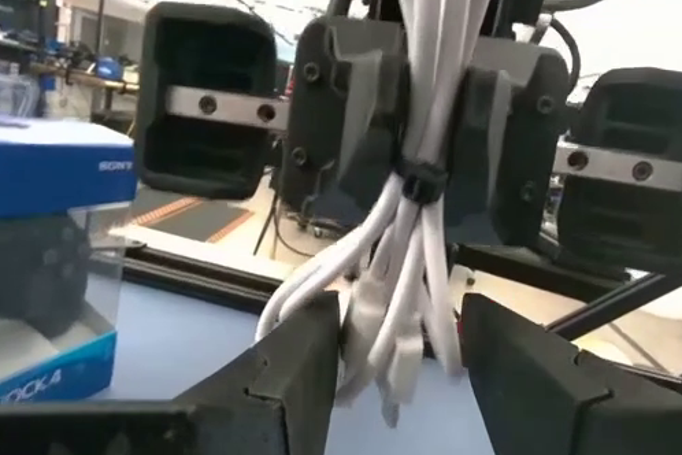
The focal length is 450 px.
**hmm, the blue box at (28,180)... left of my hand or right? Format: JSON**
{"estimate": "left"}

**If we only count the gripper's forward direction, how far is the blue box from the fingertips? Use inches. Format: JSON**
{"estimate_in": 5.6}

